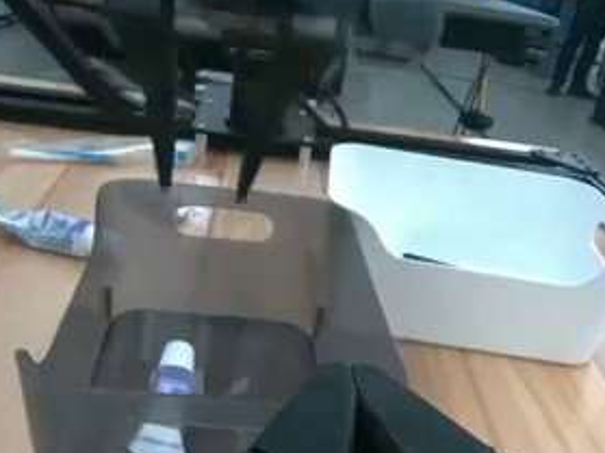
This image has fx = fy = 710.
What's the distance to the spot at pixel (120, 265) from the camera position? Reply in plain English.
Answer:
It's about 40.4 cm away.
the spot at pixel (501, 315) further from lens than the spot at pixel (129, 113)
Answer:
No.
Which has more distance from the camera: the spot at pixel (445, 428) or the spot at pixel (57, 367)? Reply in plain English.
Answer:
The spot at pixel (57, 367) is farther.
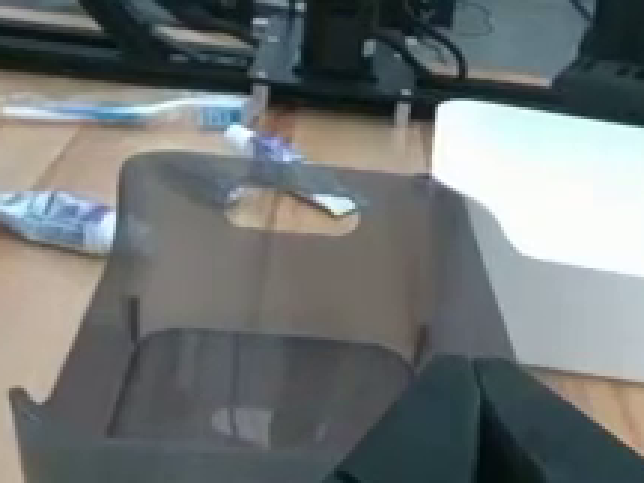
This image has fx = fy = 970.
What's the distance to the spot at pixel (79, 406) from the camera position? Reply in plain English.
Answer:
It's about 32.8 cm away.
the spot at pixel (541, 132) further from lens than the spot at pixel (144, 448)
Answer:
Yes.
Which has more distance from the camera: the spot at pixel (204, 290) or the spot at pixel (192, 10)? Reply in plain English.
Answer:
The spot at pixel (192, 10) is farther.
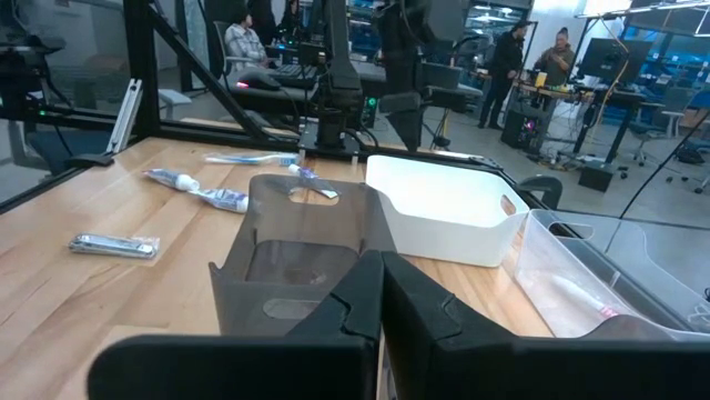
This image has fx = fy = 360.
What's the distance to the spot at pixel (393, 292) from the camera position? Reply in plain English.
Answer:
It's about 8.4 cm away.
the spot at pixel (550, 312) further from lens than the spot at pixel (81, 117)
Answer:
No.
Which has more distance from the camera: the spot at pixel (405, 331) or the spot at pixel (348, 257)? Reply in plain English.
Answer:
The spot at pixel (348, 257) is farther.
